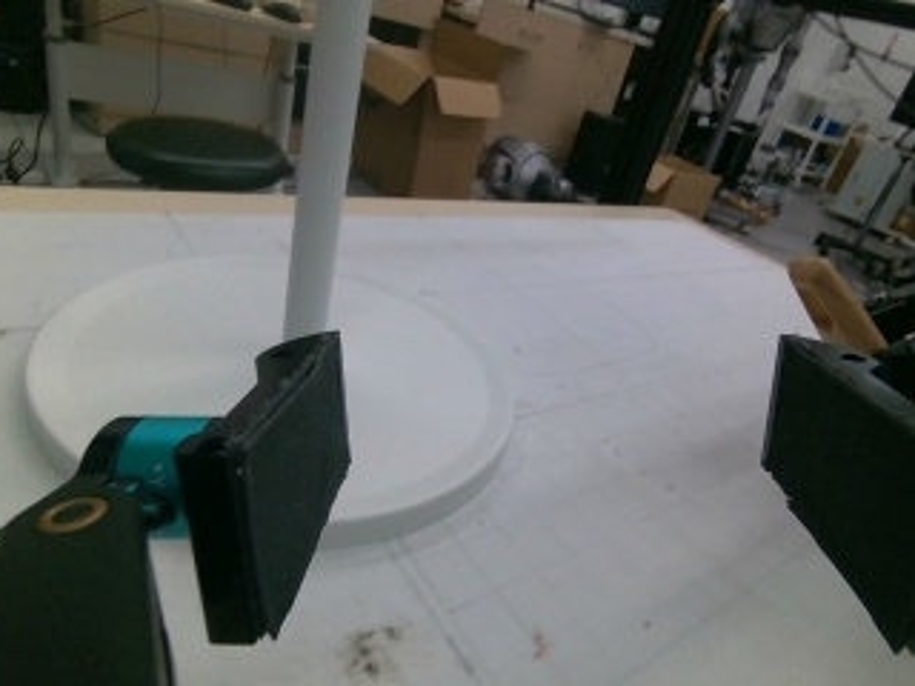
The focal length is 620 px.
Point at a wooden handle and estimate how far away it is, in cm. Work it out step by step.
Location: (833, 298)
Edges: (813, 322), (853, 295)
Apparent size = sqrt((853 - 813)^2 + (322 - 295)^2) = 48 px
Physical size ≈ 1.8 cm
Distance = focal length * physical size / apparent size = 620 * 1.8 / 48 = 23.2 cm
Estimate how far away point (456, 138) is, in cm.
221.3
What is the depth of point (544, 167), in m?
2.545
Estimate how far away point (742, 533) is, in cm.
27.9
